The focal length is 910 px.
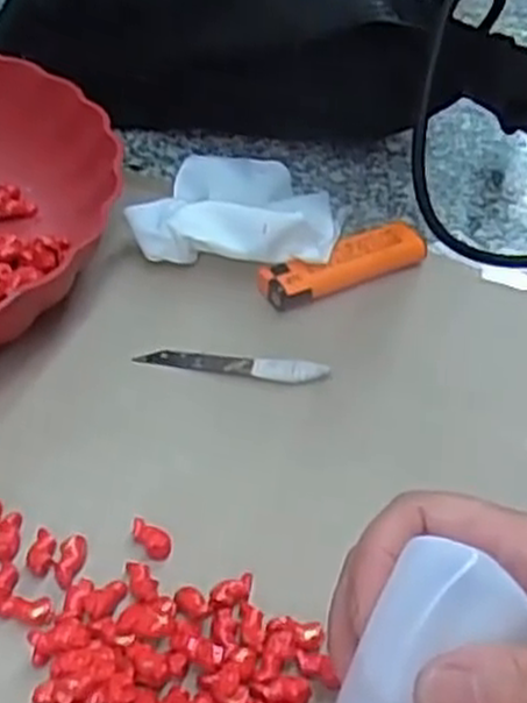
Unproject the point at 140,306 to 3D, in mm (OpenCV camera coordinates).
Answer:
(-57, -21, 418)

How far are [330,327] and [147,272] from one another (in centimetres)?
9.5

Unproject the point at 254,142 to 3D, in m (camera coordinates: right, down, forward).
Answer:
(-0.006, -0.121, 0.530)

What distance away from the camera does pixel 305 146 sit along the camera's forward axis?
526 millimetres

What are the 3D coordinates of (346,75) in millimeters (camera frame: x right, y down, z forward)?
(41, -137, 457)

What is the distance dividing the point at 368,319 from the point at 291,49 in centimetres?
14.0

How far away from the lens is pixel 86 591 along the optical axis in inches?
11.84

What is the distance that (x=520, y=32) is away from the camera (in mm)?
688

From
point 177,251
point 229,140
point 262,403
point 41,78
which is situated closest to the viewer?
point 262,403

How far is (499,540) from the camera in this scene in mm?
244

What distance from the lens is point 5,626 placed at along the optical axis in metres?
0.296

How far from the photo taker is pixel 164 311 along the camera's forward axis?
41.5 cm

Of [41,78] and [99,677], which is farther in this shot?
[41,78]

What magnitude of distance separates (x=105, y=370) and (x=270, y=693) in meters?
0.161

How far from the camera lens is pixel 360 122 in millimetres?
494

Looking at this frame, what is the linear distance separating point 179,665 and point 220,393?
0.127m

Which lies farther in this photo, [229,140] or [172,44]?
[229,140]

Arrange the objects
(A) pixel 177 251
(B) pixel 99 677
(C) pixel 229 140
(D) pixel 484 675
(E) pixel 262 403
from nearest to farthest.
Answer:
(D) pixel 484 675
(B) pixel 99 677
(E) pixel 262 403
(A) pixel 177 251
(C) pixel 229 140

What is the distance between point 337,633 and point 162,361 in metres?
0.180

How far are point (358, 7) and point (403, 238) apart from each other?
109mm

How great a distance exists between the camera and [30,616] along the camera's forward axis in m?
0.295

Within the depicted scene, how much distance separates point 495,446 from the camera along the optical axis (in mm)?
370
